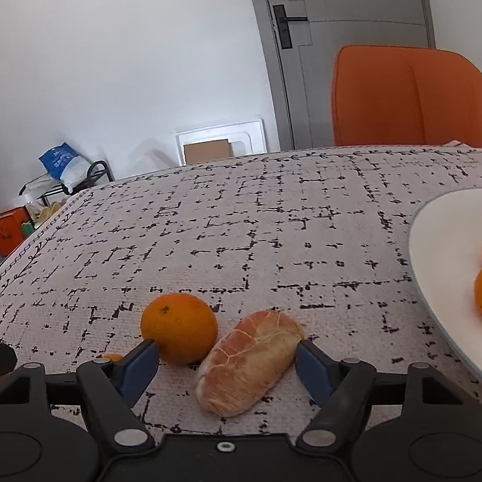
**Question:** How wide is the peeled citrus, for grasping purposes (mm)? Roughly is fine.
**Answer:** 36

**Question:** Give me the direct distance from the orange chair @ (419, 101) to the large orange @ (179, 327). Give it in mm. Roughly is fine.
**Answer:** 713

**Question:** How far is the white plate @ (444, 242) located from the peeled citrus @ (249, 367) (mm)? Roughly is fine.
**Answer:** 146

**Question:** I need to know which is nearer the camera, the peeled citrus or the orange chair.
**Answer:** peeled citrus

